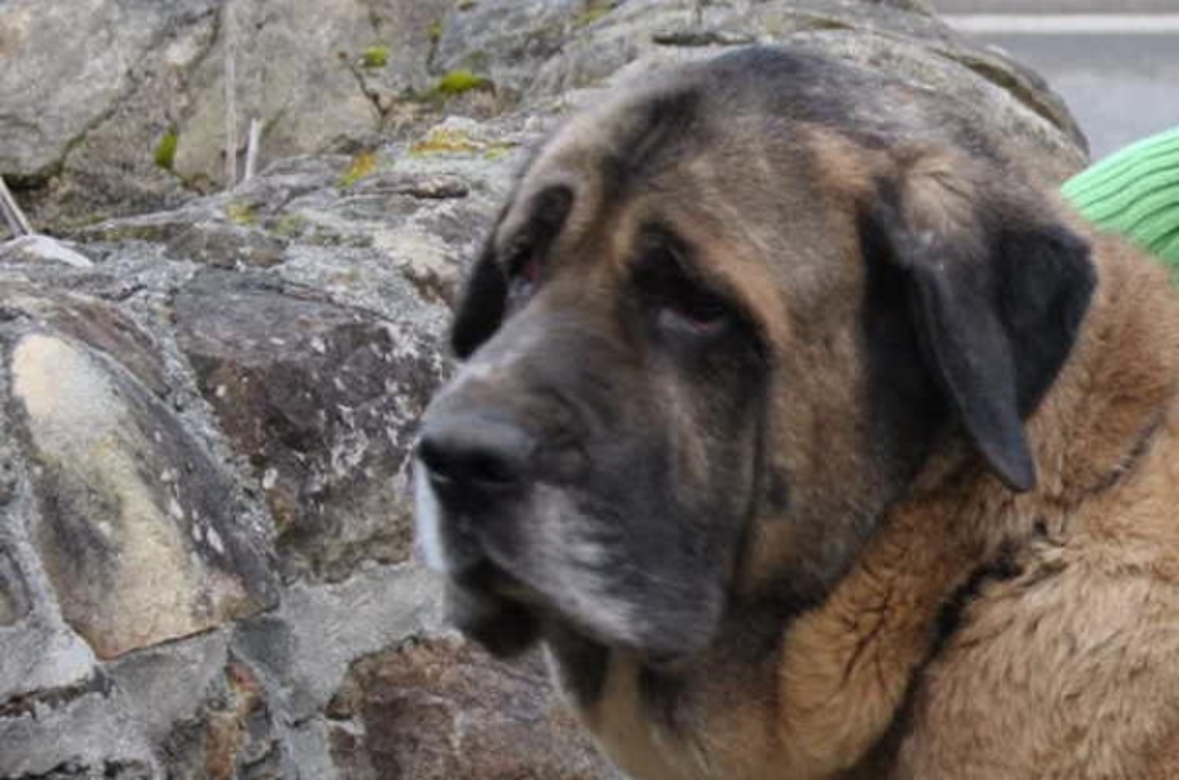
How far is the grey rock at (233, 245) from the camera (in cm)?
390.0
